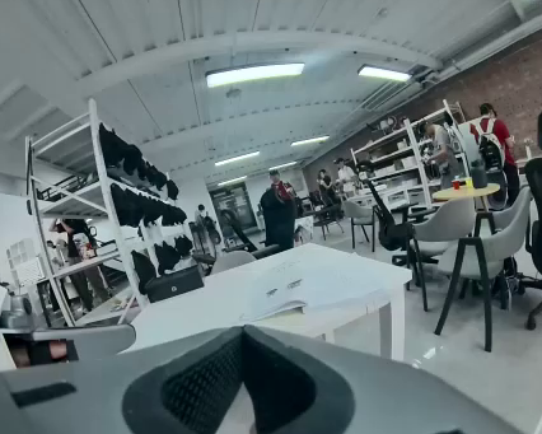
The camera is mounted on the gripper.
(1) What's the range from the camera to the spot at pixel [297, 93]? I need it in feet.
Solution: 10.4
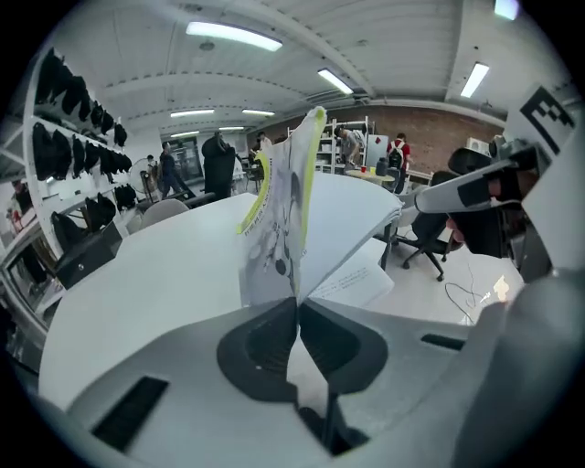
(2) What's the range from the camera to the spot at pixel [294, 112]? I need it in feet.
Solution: 12.9
